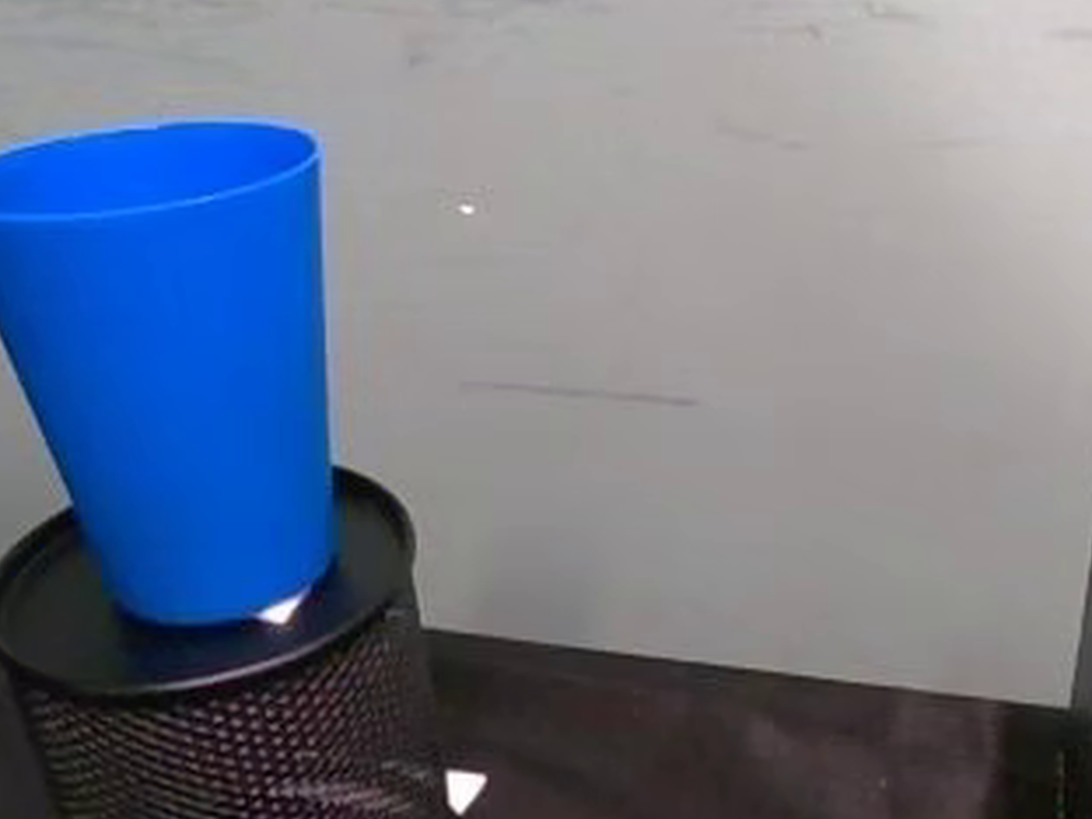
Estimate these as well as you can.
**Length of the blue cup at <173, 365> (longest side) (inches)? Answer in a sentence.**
At its longest, the blue cup at <173, 365> measures roughly 4 in.

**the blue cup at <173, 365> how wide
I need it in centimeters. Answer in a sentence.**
The width of the blue cup at <173, 365> is 5 cm.

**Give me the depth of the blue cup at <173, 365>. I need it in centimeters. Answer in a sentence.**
Measured from the camera, the blue cup at <173, 365> is 22 cm away.

